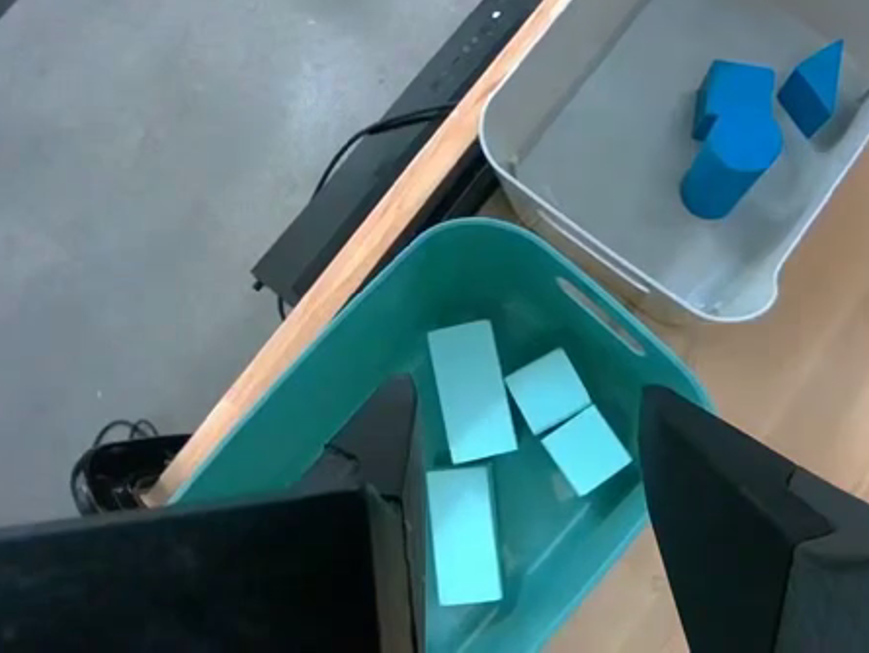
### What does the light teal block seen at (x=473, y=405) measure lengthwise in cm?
The object referred to as the light teal block seen at (x=473, y=405) is roughly 5.9 cm long.

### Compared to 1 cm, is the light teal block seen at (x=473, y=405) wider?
yes

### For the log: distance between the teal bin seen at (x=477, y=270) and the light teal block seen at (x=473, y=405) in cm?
Between the teal bin seen at (x=477, y=270) and the light teal block seen at (x=473, y=405), the distance is 6.0 cm.

